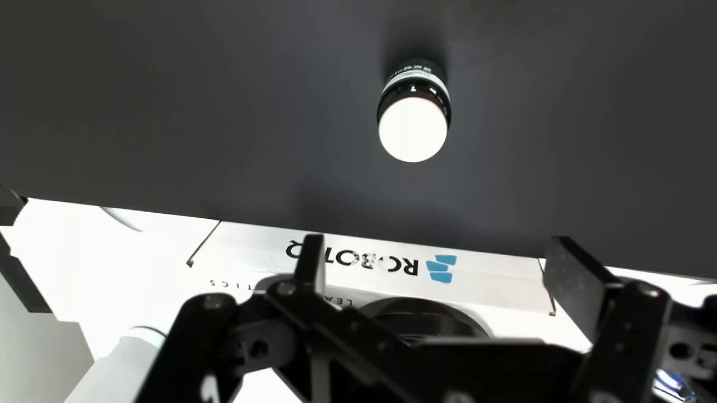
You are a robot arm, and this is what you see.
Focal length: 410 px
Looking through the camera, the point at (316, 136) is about 47 centimetres away.
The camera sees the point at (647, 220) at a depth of 47 centimetres.
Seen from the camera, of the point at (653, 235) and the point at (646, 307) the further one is the point at (653, 235).
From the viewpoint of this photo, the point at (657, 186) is 45 centimetres away.
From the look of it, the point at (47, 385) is 130 centimetres from the camera.
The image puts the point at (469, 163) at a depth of 46 centimetres.
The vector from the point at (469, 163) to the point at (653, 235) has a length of 24 centimetres.
